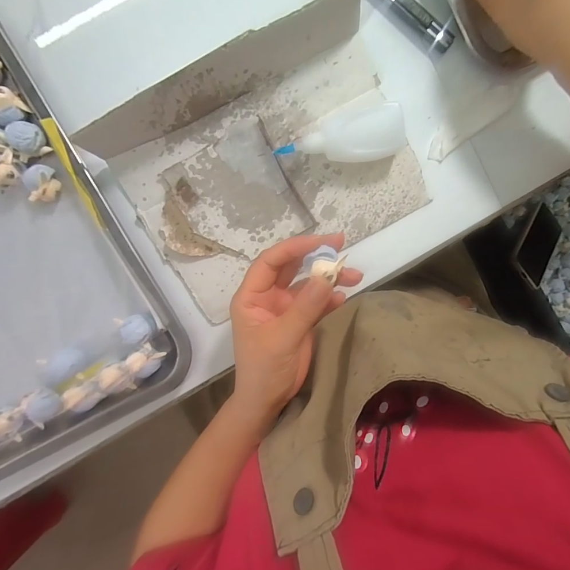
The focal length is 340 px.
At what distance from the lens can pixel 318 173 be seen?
11.43 inches

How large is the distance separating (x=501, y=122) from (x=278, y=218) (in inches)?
8.41

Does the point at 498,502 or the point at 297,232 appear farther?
the point at 297,232

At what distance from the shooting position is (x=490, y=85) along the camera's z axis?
10.46 inches

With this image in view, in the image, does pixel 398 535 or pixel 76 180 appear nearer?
pixel 398 535

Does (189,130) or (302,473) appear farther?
(189,130)

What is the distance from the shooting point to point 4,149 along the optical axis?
275 mm

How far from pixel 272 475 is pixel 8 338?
0.260 metres

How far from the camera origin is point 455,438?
0.667 ft

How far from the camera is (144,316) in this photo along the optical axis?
0.307 m

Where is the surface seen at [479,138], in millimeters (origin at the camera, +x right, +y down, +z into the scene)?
(174, -131, 279)

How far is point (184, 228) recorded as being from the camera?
300mm

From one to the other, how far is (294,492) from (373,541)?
0.164 feet

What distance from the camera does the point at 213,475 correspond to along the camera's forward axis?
0.283 meters

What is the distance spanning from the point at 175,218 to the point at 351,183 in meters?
0.156

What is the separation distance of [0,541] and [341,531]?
1.263 metres

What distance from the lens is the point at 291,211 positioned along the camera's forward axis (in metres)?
0.293

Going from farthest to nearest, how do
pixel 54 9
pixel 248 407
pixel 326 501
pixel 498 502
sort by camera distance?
pixel 54 9 → pixel 248 407 → pixel 326 501 → pixel 498 502

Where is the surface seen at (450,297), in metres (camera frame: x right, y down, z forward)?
(0.202, 0.014, 0.395)

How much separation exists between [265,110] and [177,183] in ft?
0.315

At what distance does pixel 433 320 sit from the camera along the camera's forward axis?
273mm

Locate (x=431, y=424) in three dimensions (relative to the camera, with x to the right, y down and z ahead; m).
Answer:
(0.094, 0.088, 0.215)

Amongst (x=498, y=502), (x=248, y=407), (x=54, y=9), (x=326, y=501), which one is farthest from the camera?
(x=54, y=9)
